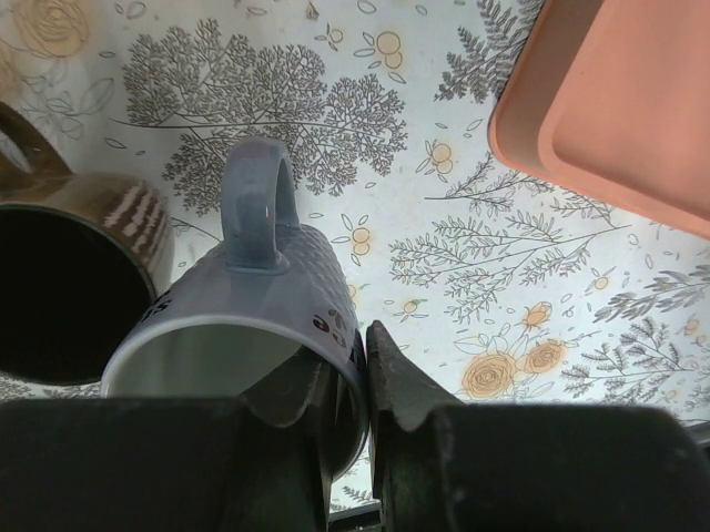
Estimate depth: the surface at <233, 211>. 103 millimeters
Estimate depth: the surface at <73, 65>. 182 millimeters
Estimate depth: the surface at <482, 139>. 228 millimeters
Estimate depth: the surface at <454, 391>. 305 millimeters
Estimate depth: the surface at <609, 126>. 221 millimeters
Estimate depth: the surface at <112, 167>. 202 millimeters
